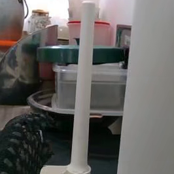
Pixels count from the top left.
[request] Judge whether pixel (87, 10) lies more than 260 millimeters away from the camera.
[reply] yes
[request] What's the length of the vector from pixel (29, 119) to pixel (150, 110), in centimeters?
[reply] roughly 4.2 centimeters
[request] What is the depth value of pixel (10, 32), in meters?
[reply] roughly 1.168 meters
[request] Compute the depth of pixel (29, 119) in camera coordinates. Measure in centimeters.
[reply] roughly 8.9 centimeters
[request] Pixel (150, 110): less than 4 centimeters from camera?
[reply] no
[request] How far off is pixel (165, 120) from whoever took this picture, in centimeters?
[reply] roughly 6.5 centimeters
